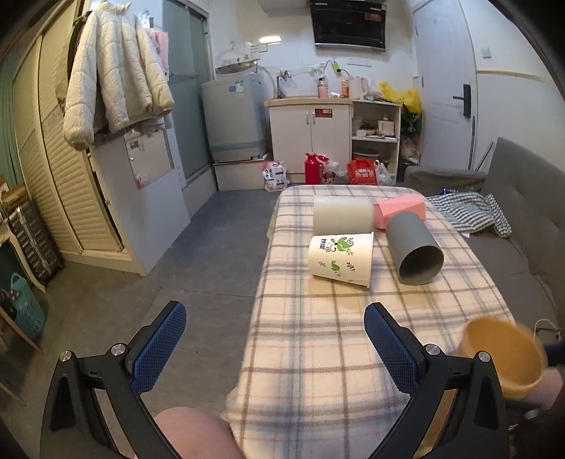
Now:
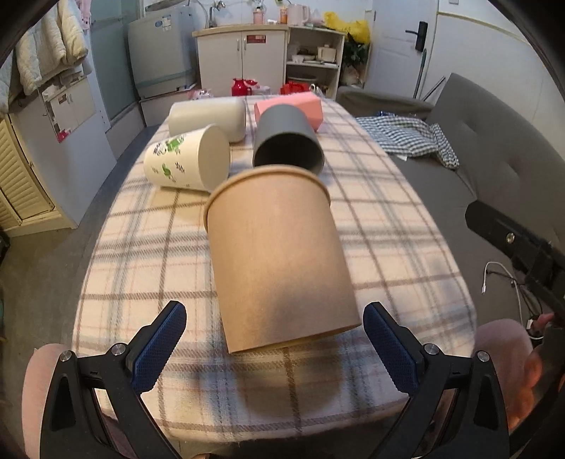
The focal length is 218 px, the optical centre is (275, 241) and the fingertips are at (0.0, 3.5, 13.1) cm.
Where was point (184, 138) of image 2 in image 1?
[352, 241]
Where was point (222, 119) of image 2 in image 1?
[362, 220]
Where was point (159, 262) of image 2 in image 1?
[335, 343]
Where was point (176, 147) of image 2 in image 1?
[347, 249]
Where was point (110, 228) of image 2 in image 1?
[270, 308]
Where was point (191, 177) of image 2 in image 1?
[359, 275]
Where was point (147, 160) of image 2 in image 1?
[312, 252]
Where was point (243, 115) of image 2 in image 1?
[372, 215]
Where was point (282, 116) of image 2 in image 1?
[414, 228]
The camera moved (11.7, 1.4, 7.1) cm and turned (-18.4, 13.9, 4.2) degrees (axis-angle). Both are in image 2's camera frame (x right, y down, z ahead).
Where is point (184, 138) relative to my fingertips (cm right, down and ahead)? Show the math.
Same point in image 1: (352, 241)
Lens distortion: too large to triangulate
Depth ≈ 18.2 cm
Right of the camera ≈ -8.9 cm
Down from the camera ≈ -10.1 cm
From the fingertips = (right, down, depth) - fingertips = (-8.9, -10.1, 18.2) - (0.0, 3.5, 13.1) = (-8.9, -13.6, 5.1) cm
Is that point where the fingertips would close? no
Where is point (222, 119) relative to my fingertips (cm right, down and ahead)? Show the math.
Same point in image 1: (362, 220)
Lens distortion: too large to triangulate
Depth ≈ 24.4 cm
Right of the camera ≈ -6.7 cm
Down from the camera ≈ -15.8 cm
From the fingertips = (right, down, depth) - fingertips = (-6.7, -15.8, 24.4) - (0.0, 3.5, 13.1) = (-6.7, -19.3, 11.3) cm
Is that point where the fingertips would close? no
